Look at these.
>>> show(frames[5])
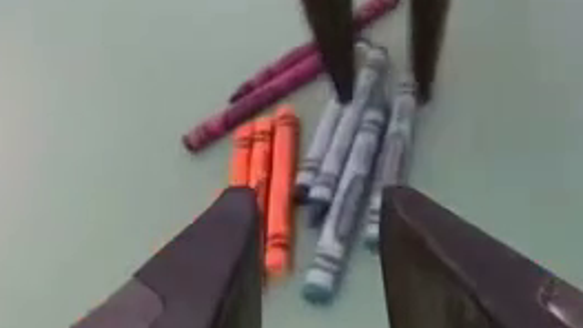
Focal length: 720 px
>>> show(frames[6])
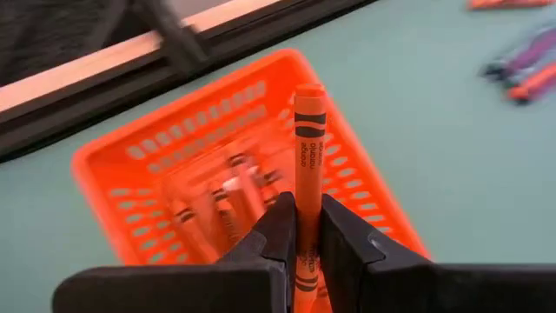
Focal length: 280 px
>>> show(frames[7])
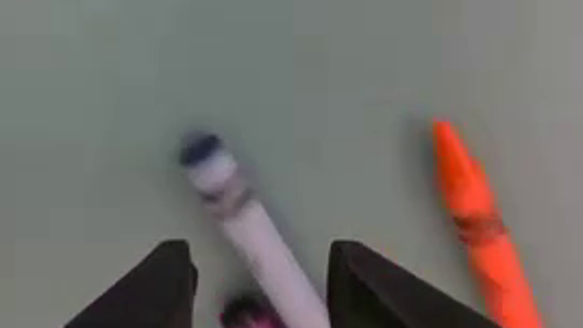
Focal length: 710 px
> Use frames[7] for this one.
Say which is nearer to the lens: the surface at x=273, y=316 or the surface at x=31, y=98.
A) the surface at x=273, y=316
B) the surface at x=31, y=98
B
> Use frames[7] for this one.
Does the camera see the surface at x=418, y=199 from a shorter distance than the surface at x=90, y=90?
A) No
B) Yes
A
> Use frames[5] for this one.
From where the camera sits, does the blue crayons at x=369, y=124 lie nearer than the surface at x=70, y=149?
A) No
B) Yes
B
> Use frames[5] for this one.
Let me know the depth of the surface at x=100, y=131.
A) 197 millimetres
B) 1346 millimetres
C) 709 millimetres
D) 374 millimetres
D
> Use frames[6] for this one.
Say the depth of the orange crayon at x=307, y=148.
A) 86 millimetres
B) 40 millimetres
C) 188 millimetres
A
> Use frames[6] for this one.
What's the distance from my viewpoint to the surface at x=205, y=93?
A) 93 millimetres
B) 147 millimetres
B
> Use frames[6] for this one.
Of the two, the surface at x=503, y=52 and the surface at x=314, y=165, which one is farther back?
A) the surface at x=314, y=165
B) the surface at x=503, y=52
B
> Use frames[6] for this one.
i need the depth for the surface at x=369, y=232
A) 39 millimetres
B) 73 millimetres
B
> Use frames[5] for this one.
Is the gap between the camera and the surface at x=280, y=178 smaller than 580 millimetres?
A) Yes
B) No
A
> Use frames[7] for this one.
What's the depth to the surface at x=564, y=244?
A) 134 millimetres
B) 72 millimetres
A
